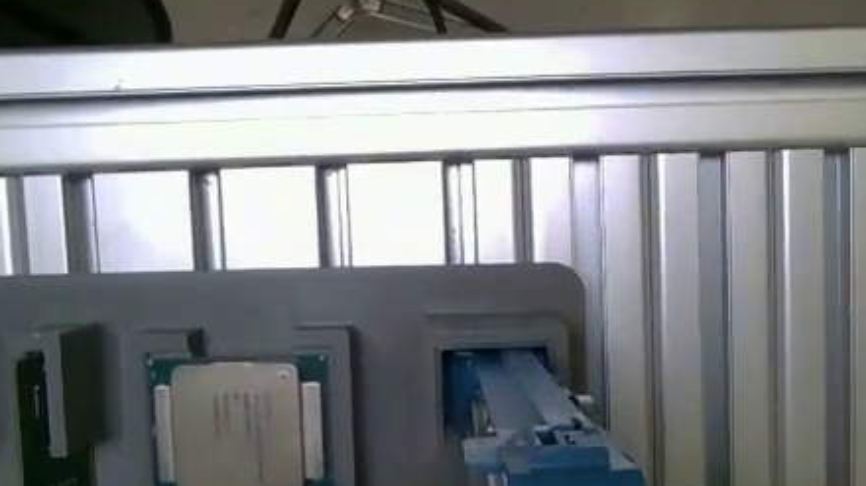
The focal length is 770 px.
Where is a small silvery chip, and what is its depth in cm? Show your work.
Location: (235, 410)
Edge pixels: (174, 433), (302, 433)
Span in the image = 302 − 174 = 128 px
True span ≈ 3.7 cm
Distance = focal length × true span ÷ span in the image = 770 × 3.7 ÷ 128 = 22.3 cm
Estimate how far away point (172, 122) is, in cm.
23.8
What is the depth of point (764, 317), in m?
0.247
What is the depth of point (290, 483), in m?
0.225
